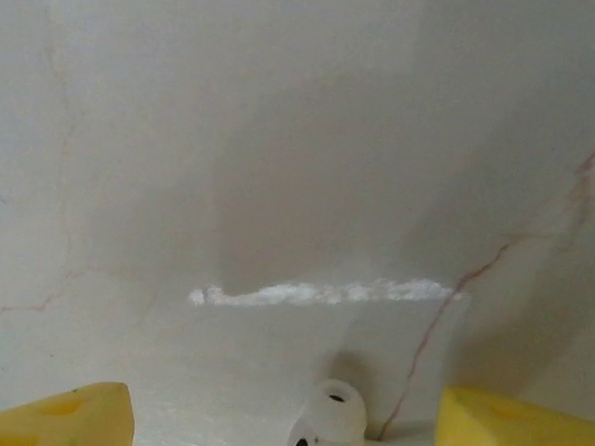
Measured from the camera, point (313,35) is 7.4 cm away.
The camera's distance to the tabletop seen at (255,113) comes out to 8.3 cm.
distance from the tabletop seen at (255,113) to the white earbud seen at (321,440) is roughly 6.3 cm
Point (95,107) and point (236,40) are 3.1 cm apart.
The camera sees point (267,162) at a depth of 8.6 cm.
